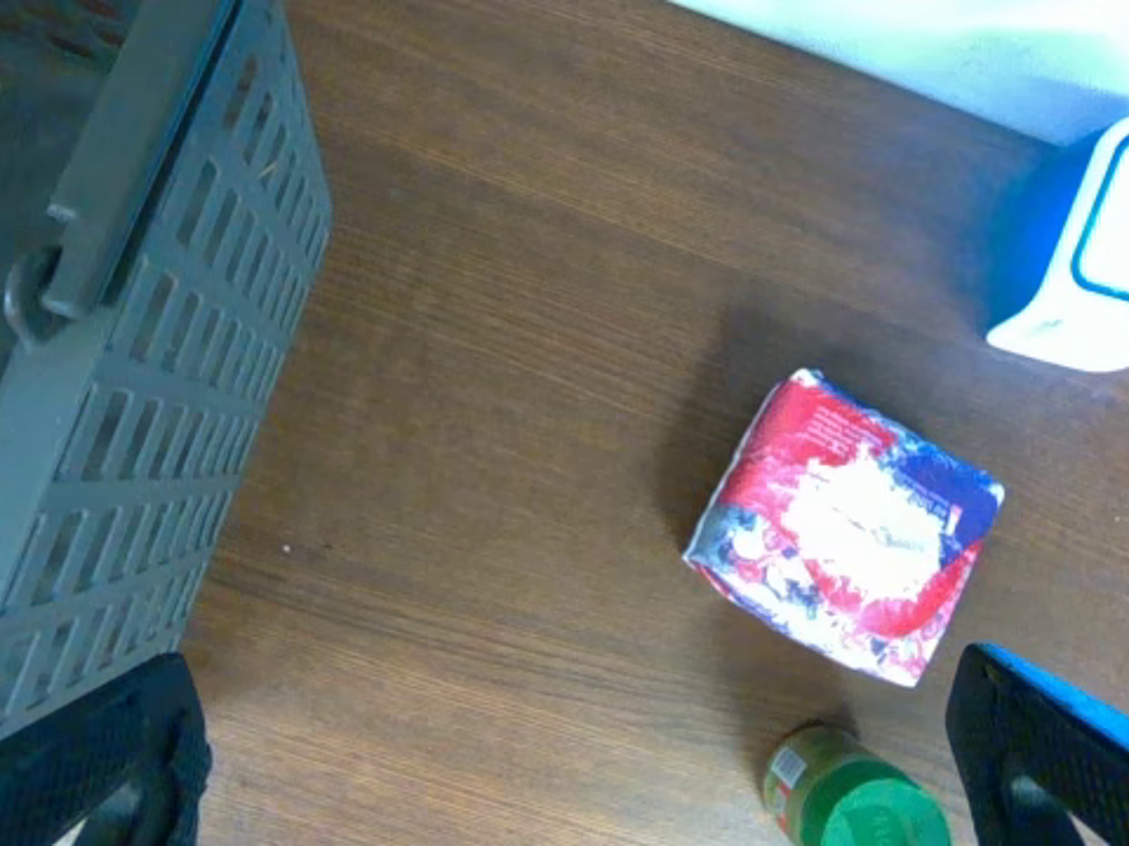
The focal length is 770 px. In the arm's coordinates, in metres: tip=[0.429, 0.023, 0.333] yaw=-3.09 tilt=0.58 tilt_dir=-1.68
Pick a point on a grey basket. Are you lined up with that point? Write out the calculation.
Grey basket: pixel (95, 466)
Where the gripper would land: (518, 551)
Offset right in the picture ~ -0.120 m
Offset up in the picture ~ 0.034 m
Picture right, in the arm's axes = (cos(yaw), sin(yaw)) = (cos(-3.09), sin(-3.09)) = (-0.999, -0.052)
Picture up, in the arm's axes = (-sin(yaw), cos(yaw)) = (0.052, -0.999)
Move = offset right * picture right + offset up * picture up = -0.120 * (-0.999, -0.052) + 0.034 * (0.052, -0.999) = (0.122, -0.028) m
Goal = tip + move = (0.429, 0.023) + (0.122, -0.028) = (0.551, -0.005) m
Distance to move = sqrt(0.122**2 + (-0.028)**2) = 0.125 m
Lined up (within 0.02 m)? 0.125 >= 0.02, so no
